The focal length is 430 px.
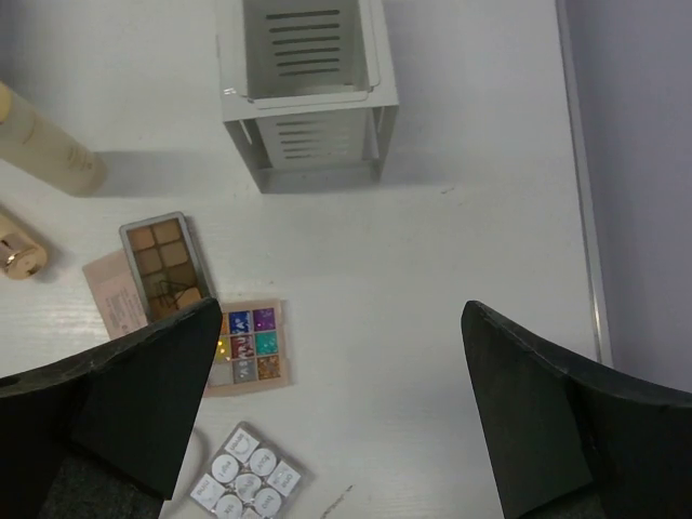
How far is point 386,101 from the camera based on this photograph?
25.7 centimetres

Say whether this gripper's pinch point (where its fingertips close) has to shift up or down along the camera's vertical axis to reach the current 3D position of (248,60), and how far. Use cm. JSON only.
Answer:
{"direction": "up", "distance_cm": 14.2}

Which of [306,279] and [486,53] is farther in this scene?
[486,53]

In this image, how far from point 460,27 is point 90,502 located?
464mm

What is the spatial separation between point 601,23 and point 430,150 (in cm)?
22.1

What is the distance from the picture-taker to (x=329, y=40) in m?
0.32

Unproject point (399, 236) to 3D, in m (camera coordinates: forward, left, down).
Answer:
(0.375, -0.039, -0.018)

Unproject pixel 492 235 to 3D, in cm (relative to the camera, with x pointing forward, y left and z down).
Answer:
(37.9, -12.2, -1.9)

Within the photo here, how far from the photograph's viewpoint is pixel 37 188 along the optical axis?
1.209 ft

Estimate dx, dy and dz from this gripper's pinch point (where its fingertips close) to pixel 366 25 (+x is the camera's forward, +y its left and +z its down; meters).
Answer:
(0.116, -0.012, -0.165)

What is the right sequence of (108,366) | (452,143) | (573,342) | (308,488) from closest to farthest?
(108,366), (308,488), (573,342), (452,143)

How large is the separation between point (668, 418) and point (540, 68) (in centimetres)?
44.1

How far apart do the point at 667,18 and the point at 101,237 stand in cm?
50.2

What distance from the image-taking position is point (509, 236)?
379 millimetres

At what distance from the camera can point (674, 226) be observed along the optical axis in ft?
1.09

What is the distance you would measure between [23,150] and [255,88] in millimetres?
165

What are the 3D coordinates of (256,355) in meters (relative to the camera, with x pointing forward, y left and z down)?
(0.336, 0.078, 0.078)

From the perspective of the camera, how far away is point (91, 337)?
34.6cm

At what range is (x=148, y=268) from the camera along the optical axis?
0.34 metres

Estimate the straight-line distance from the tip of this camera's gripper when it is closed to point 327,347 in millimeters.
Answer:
212

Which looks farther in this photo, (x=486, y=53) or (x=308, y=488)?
(x=486, y=53)

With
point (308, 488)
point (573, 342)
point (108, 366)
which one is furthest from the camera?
point (573, 342)

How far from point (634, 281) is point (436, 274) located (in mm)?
173

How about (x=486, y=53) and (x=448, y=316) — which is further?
(x=486, y=53)

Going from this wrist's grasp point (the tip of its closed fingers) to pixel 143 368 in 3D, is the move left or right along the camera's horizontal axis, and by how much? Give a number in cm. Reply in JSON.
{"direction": "left", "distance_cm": 4.4}

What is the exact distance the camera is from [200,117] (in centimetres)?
38.8

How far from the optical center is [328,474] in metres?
0.33
